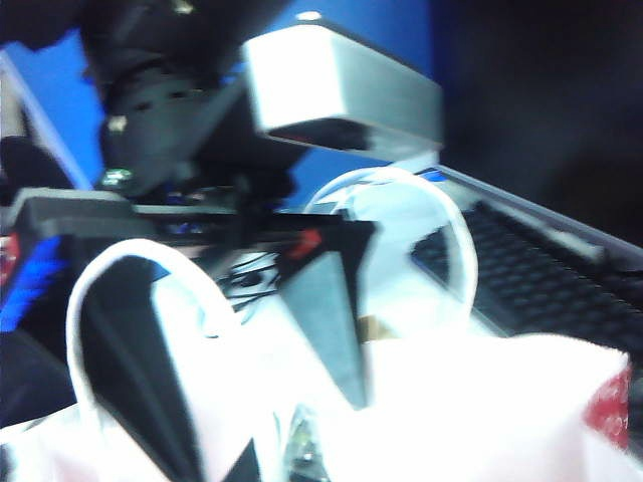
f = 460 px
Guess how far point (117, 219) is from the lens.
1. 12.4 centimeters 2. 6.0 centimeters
1. 12.4 centimeters
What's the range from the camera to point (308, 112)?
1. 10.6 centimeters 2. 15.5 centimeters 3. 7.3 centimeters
1. 10.6 centimeters
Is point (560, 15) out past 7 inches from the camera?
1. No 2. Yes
2. Yes
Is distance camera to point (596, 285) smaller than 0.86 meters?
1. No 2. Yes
2. Yes
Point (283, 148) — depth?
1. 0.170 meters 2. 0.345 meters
1. 0.170 meters
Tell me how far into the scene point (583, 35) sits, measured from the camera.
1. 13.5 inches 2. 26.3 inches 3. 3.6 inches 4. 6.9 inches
1. 13.5 inches
